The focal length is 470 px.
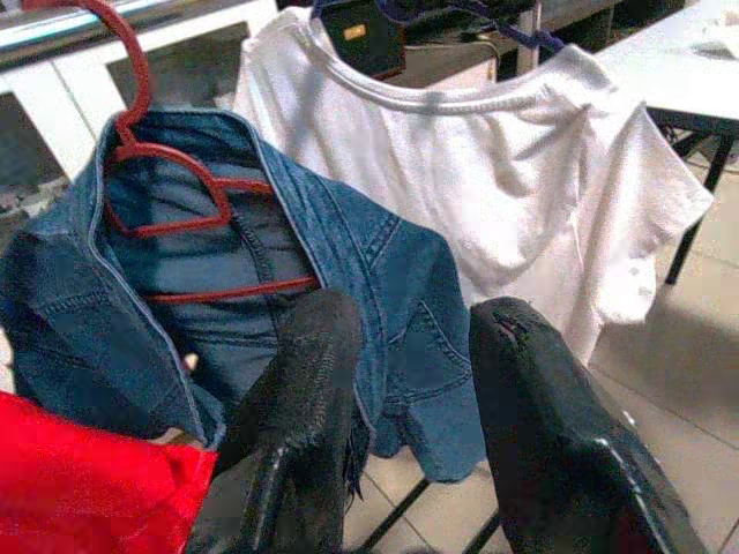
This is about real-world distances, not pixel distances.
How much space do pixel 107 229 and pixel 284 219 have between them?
0.108 m

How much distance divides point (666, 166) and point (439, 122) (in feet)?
0.554

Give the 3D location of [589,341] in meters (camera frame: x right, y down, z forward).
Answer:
(0.187, 0.058, 0.413)

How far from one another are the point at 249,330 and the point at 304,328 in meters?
0.301

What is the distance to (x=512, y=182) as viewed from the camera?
1.250ft

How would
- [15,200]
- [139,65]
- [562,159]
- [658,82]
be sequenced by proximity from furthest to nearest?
[15,200] → [658,82] → [562,159] → [139,65]

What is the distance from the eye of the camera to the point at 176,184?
0.287m

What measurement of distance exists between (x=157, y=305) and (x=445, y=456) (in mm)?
279

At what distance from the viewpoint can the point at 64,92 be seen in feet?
2.238

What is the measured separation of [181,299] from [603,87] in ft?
1.072

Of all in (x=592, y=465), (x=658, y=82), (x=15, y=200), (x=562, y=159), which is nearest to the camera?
(x=592, y=465)

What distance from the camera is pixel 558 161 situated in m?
0.361

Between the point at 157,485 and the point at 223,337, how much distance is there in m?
0.172

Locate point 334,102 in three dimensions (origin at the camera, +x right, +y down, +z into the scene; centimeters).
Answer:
(-3.6, -15.2, 41.5)

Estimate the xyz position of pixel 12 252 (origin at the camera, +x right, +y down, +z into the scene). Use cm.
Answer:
(-23.7, -1.5, 30.6)

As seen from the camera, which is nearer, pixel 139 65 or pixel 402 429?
pixel 139 65

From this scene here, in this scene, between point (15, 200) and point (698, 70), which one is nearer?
point (698, 70)

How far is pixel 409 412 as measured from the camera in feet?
1.344

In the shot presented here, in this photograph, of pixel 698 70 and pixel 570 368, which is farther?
pixel 698 70

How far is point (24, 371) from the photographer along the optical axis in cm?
36.8

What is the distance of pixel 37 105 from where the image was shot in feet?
2.195

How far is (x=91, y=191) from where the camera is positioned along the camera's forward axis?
25.7cm

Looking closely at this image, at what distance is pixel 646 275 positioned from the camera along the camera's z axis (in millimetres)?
383
